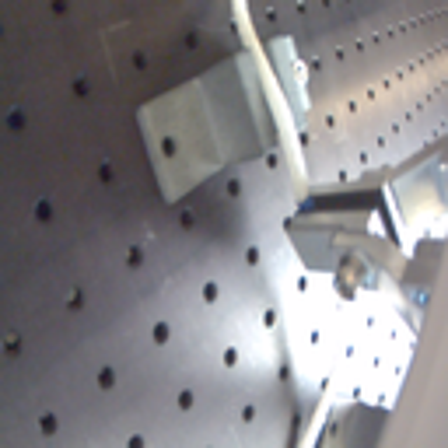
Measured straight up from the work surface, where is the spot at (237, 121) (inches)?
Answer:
0.7
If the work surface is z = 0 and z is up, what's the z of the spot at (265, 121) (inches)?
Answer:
1.1
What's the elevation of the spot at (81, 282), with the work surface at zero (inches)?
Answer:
0.0
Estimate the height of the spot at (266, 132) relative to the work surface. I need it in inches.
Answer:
1.1
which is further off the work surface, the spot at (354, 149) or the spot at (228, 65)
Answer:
spot at (228, 65)
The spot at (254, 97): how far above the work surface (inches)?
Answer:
1.1
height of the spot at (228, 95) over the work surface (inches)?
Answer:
0.7
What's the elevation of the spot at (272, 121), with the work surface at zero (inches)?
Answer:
1.1
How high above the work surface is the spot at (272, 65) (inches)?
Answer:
1.0
